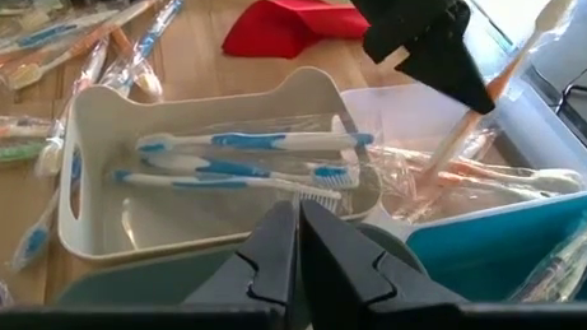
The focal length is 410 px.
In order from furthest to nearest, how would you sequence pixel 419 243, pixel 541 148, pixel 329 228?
1. pixel 541 148
2. pixel 419 243
3. pixel 329 228

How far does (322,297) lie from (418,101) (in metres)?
0.31

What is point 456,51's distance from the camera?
291 mm

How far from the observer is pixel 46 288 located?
0.27 metres

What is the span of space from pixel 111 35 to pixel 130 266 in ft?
1.02

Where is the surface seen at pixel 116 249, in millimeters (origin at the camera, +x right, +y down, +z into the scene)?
(-129, 61, 294)

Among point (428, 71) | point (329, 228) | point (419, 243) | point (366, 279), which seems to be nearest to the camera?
point (366, 279)

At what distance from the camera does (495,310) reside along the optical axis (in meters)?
0.04

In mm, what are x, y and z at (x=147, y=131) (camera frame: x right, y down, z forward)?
(-117, -26, 320)

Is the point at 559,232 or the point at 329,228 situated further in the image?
the point at 559,232

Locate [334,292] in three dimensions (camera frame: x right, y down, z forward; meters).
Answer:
(0.007, 0.022, 0.075)

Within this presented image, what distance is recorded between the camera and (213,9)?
0.49 m

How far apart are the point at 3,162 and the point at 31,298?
0.410 feet

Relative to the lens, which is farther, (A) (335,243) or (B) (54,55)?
(B) (54,55)

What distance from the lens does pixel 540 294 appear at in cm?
28.2

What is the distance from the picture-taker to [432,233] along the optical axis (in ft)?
0.90

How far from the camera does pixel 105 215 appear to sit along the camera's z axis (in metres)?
0.30

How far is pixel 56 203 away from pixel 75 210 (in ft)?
0.23

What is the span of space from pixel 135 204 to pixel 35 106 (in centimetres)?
15.1

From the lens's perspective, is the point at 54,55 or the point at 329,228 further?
the point at 54,55

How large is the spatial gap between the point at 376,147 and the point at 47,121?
283 millimetres

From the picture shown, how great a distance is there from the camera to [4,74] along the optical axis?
0.38 m

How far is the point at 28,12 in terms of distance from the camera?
424 mm
